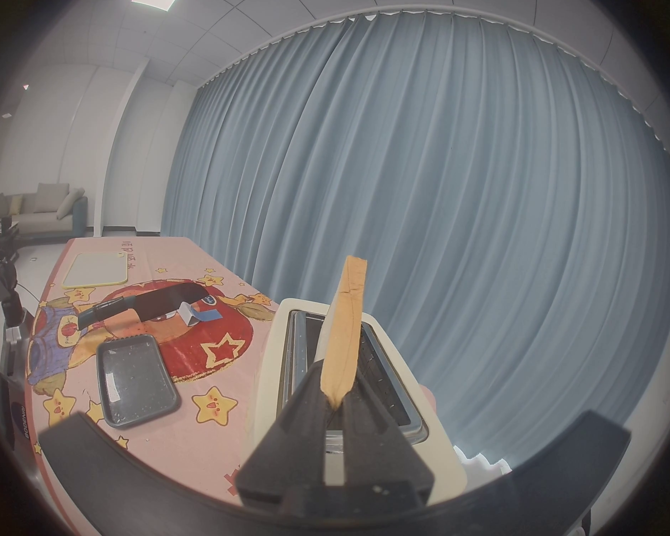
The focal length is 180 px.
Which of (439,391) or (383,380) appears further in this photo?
(439,391)

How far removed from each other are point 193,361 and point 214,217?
1.70 m

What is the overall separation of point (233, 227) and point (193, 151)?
165.8 cm

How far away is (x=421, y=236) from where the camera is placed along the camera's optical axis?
789 mm

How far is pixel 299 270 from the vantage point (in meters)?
1.12

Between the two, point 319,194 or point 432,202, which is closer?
point 432,202

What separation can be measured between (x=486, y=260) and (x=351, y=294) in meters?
0.84

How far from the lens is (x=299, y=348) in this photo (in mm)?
142

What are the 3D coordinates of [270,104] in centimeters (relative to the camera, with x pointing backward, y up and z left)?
(-111.8, 128.9, 51.1)

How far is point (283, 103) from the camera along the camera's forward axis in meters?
1.04

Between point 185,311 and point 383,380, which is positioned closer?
point 383,380

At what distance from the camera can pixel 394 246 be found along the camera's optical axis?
2.638ft

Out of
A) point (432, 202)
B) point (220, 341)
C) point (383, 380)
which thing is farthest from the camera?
point (432, 202)

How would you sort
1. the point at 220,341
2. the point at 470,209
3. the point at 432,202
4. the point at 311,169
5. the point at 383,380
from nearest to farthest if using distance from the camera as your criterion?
the point at 383,380
the point at 220,341
the point at 470,209
the point at 432,202
the point at 311,169

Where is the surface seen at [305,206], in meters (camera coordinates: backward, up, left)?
(-1.032, 0.358, 0.172)

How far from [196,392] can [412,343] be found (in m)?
0.85

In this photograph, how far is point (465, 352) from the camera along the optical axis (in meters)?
0.71

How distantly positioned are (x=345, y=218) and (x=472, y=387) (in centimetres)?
107.5

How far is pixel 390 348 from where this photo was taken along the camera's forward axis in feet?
0.59

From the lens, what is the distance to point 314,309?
0.708 ft

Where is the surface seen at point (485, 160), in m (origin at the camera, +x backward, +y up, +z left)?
(-0.598, 0.478, -0.665)

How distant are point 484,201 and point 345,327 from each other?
0.93 metres

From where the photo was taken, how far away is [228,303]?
423 millimetres
